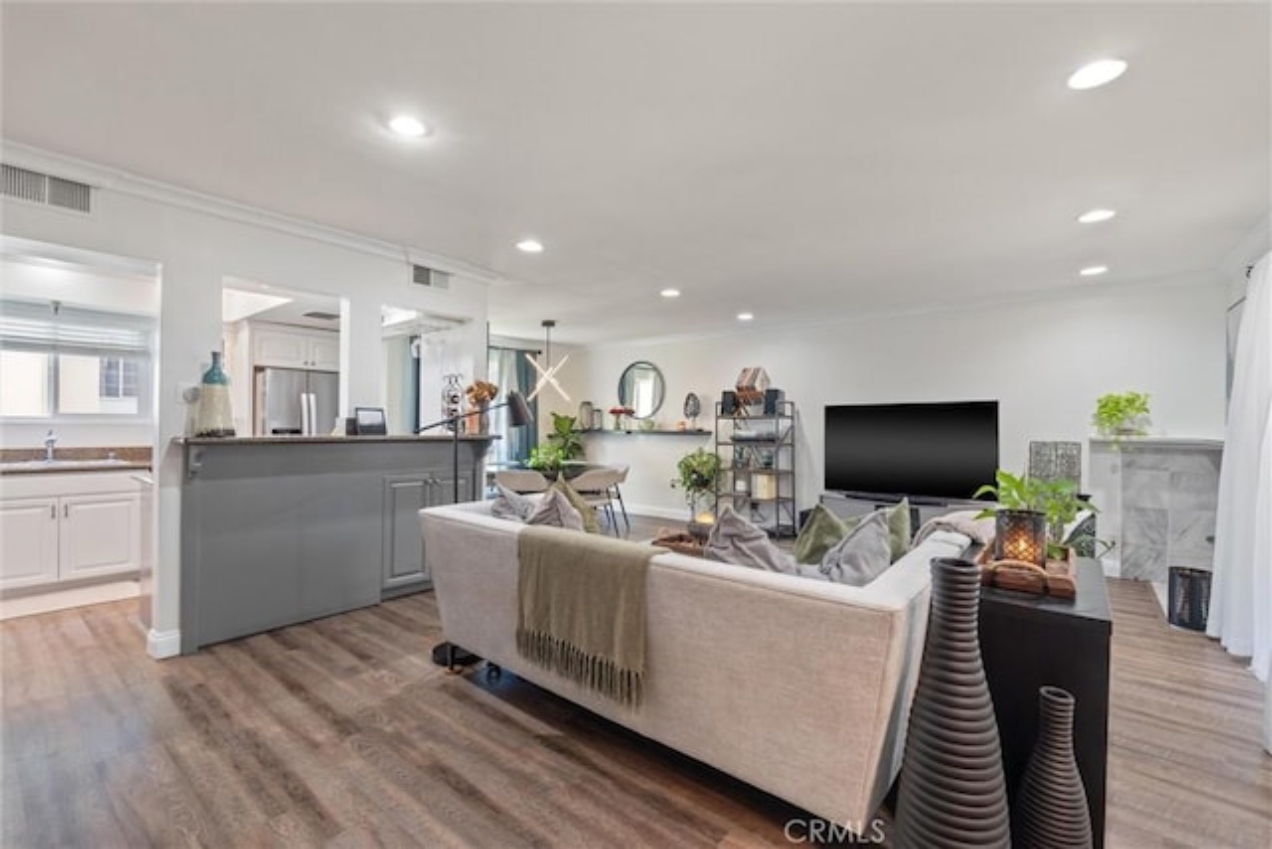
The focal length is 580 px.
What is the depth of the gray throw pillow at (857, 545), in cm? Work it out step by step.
Edges: (821, 575), (888, 509)
True size ≈ 31.7 cm
Apparent size = √((888 − 821)² + (575 − 509)²) = 94 px
Depth = focal length × true size / apparent size = 580 × 31.7 / 94 = 195.6 cm
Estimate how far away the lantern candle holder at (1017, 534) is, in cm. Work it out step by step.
Edges: (1019, 509), (1019, 561)
True size ≈ 17.0 cm
Apparent size = 561 − 509 = 52 px
Depth = focal length × true size / apparent size = 580 × 17.0 / 52 = 189.6 cm
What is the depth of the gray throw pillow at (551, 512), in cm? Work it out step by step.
Edges: (525, 520), (585, 527)
True size ≈ 27.0 cm
Apparent size = √((585 − 525)² + (527 − 520)²) = 60 px
Depth = focal length × true size / apparent size = 580 × 27.0 / 60 = 261.0 cm
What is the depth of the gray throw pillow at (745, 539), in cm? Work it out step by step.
Edges: (716, 518), (796, 573)
True size ≈ 33.4 cm
Apparent size = √((796 − 716)² + (573 − 518)²) = 97 px
Depth = focal length × true size / apparent size = 580 × 33.4 / 97 = 199.7 cm
